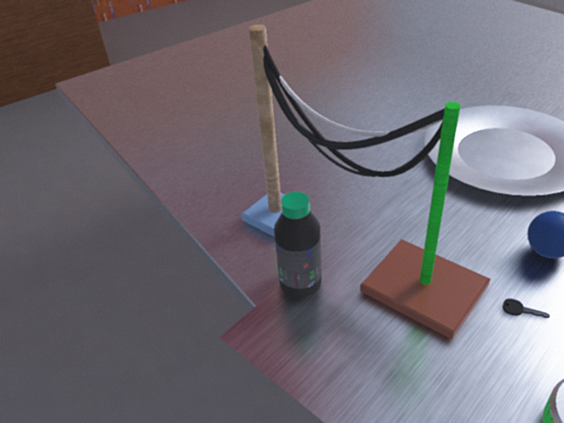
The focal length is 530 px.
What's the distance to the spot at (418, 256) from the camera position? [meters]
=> 0.636 m
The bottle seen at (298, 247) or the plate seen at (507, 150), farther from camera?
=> the plate
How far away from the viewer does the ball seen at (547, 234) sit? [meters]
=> 0.609 m
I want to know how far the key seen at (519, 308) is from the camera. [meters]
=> 0.582 m
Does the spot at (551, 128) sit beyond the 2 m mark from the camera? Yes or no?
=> no
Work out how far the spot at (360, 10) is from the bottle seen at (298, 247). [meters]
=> 0.936 m
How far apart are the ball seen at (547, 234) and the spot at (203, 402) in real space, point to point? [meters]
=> 0.981 m
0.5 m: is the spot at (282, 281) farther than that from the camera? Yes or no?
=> yes
